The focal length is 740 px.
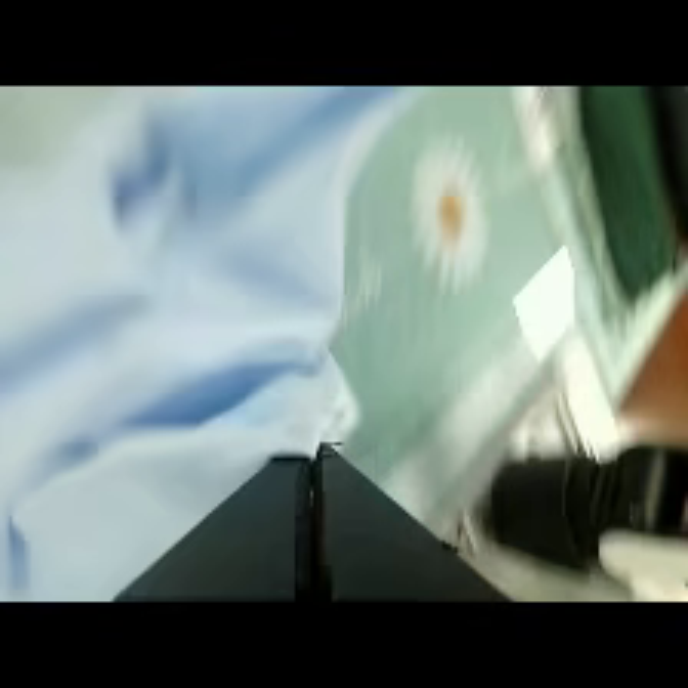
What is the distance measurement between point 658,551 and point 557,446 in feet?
0.780

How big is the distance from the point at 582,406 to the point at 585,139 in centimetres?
35.3

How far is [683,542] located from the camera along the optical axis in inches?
19.93

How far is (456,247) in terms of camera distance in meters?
0.695

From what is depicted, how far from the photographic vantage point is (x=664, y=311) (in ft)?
3.265

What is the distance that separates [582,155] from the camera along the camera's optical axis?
2.997 feet

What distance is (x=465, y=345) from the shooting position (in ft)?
2.226

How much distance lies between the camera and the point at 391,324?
0.615m

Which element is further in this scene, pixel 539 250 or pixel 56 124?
pixel 539 250

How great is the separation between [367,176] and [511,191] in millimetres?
229

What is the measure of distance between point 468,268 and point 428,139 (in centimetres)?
12.6

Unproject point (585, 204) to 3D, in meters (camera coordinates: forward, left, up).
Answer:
(0.896, -0.321, 0.184)

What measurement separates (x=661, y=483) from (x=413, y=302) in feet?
0.791

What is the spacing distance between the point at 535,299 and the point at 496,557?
0.281 metres

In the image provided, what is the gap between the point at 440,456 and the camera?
626 millimetres

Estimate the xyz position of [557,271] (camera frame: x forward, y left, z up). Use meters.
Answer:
(0.821, -0.263, 0.094)

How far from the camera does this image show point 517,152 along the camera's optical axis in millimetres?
794

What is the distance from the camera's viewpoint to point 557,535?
58.7 cm

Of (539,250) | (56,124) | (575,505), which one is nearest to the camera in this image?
(56,124)

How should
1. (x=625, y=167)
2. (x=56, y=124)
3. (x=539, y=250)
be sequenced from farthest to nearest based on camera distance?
1. (x=625, y=167)
2. (x=539, y=250)
3. (x=56, y=124)

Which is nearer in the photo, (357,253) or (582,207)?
(357,253)

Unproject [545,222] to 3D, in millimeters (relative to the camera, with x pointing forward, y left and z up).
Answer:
(818, -249, 148)
